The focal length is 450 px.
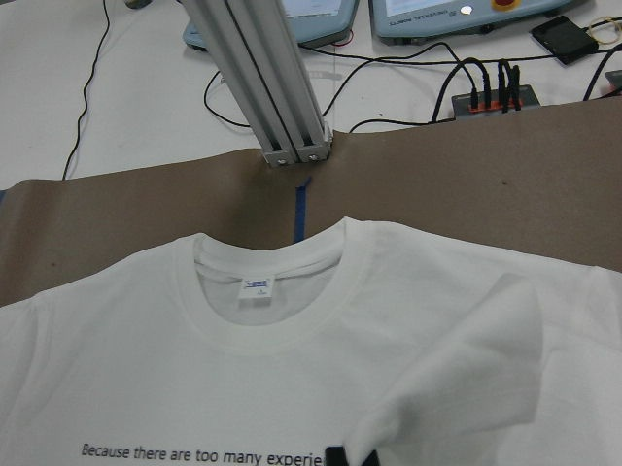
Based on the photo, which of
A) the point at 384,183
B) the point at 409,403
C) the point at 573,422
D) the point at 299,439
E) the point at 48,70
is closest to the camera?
the point at 409,403

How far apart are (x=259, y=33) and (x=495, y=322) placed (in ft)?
0.852

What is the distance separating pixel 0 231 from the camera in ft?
1.760

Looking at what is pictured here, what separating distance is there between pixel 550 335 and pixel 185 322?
299 millimetres

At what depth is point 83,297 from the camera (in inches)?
17.82

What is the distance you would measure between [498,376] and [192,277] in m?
0.292

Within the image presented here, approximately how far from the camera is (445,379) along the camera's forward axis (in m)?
0.200

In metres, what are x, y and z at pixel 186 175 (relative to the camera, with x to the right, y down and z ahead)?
(-0.140, -0.063, 0.500)

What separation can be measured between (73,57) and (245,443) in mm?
859

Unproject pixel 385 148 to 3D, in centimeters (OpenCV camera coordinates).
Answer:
(7.2, -8.3, 44.4)

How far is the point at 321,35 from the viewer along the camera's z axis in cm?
68.3

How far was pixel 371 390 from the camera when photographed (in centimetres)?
33.7

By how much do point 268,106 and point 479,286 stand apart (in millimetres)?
232

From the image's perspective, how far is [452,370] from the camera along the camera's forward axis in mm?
202

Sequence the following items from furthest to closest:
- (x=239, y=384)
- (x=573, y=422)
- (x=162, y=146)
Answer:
(x=162, y=146) > (x=239, y=384) > (x=573, y=422)

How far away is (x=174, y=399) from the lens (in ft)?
1.228

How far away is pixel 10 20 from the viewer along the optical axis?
3.452 ft

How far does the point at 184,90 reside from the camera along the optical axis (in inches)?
29.33

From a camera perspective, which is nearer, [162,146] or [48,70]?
[162,146]

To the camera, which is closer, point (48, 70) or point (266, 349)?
point (266, 349)

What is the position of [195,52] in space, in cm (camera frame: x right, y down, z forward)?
(-20.4, -31.5, 79.0)

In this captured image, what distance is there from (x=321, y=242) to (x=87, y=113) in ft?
1.926

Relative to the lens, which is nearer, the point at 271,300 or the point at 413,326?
the point at 413,326
